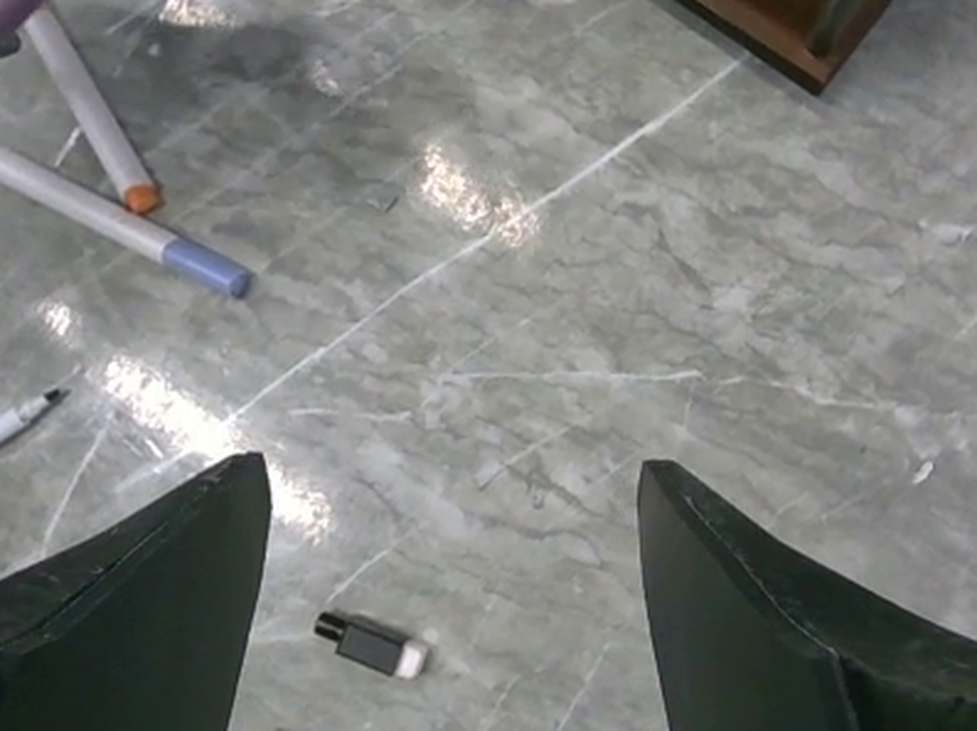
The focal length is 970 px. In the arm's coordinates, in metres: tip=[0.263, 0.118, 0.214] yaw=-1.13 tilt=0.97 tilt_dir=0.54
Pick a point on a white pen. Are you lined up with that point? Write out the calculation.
White pen: pixel (11, 424)
Going straight down, the gripper lands at: (558, 460)
Offset right in the image ≈ -0.212 m
Offset up in the image ≈ 0.014 m
Image right, in the arm's axes = (cos(yaw), sin(yaw)) = (cos(-1.13), sin(-1.13)) = (0.427, -0.904)
Image up, in the arm's axes = (-sin(yaw), cos(yaw)) = (0.904, 0.427)
Move = offset right * image right + offset up * image up = -0.212 * (0.427, -0.904) + 0.014 * (0.904, 0.427) = (-0.078, 0.198) m
New position = tip + move = (0.263, 0.118) + (-0.078, 0.198) = (0.185, 0.316) m
Distance to move = sqrt((-0.078)^2 + 0.198^2) = 0.213 m
Lined up (within 0.02 m)? 0.213 >= 0.02, so no
